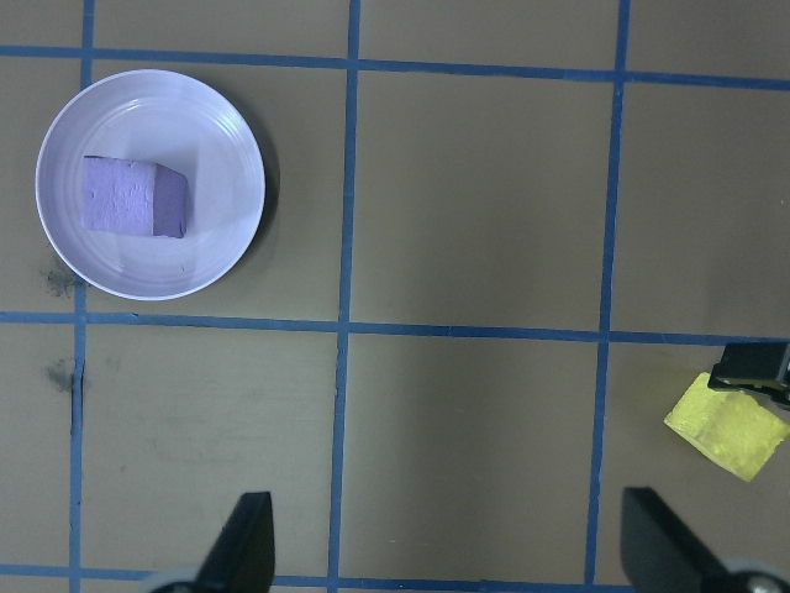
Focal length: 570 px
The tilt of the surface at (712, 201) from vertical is 90°.
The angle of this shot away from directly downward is 2°.
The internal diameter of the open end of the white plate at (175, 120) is 189 mm.
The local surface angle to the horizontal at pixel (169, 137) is 2°.
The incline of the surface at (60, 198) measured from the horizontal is 38°.
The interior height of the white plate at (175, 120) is 23 mm.
